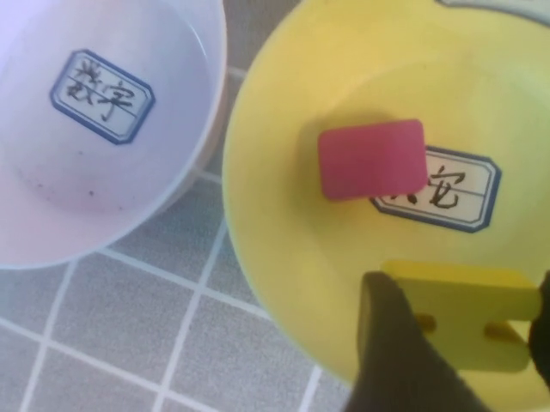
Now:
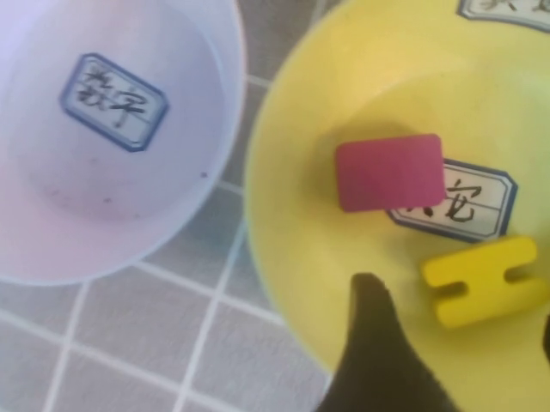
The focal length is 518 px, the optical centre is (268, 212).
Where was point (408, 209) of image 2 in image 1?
[392, 197]
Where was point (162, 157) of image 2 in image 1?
[148, 149]
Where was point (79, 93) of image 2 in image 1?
[69, 88]
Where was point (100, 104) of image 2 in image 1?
[88, 98]
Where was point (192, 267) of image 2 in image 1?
[174, 260]
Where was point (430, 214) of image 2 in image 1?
[414, 201]
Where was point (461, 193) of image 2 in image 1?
[445, 180]
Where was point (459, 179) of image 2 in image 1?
[442, 166]
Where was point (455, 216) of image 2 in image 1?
[440, 203]
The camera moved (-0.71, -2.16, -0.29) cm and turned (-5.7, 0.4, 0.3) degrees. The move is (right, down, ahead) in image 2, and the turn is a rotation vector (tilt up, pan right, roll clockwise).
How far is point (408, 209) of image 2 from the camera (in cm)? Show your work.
Same point in image 1: (392, 197)
Lens distortion: small
Corrected for the turn = (392, 197) rotated by (5.7, -0.4, -0.3) degrees = (389, 145)
Parallax in y = 145 - 209 = -64 px
Pixels from centre = 145 - 212 = -67 px
Depth = (focal length * move down - pixels from centre * move ahead) / parallax = (518 * (-2.16) - (-67) * (-0.29)) / (-64) = (-1118.88 - 19.43) / (-64) = -1138.31 / (-64) = 17.8 cm
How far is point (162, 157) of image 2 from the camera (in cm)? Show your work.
Same point in image 1: (148, 149)
Lens distortion: small
Corrected for the turn = (148, 149) rotated by (5.7, -0.4, -0.3) degrees = (142, 96)
Parallax in y = 96 - 157 = -61 px
Pixels from centre = 96 - 212 = -116 px
Depth = (focal length * move down - pixels from centre * move ahead) / parallax = (518 * (-2.16) - (-116) * (-0.29)) / (-61) = (-1118.88 - 33.64) / (-61) = -1152.52 / (-61) = 18.9 cm
